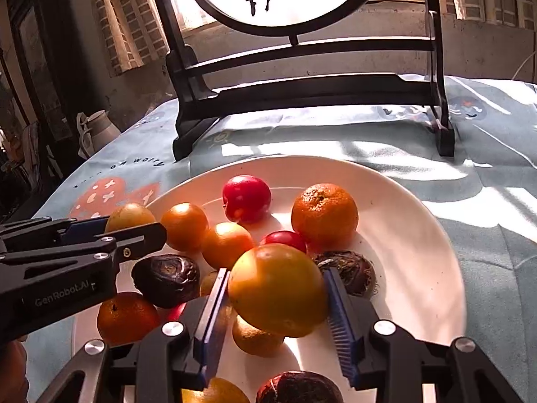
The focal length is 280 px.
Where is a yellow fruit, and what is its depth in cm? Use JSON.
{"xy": [277, 289], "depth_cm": 9.6}
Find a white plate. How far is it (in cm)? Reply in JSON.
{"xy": [420, 290], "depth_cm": 14.1}
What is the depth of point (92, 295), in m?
0.09
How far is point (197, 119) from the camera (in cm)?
39.0
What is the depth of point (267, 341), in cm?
13.0
